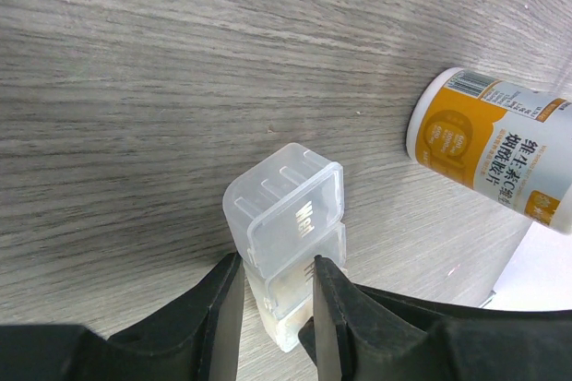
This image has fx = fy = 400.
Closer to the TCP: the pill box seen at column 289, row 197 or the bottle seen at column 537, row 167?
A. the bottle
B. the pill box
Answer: B
